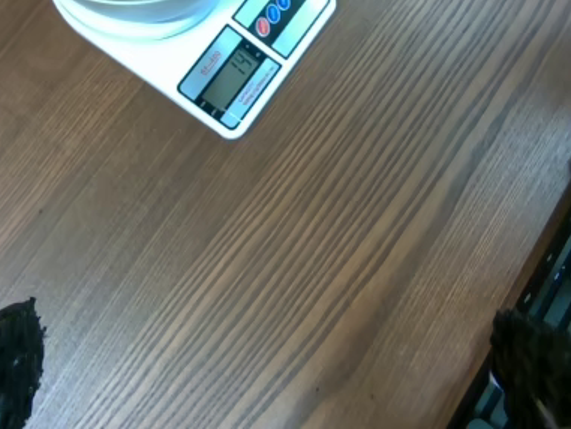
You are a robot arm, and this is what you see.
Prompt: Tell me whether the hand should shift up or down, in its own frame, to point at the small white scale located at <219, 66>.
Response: down

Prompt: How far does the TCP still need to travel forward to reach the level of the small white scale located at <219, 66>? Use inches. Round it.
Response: approximately 12 inches

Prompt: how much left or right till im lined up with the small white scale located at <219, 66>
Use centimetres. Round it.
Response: 5 centimetres left

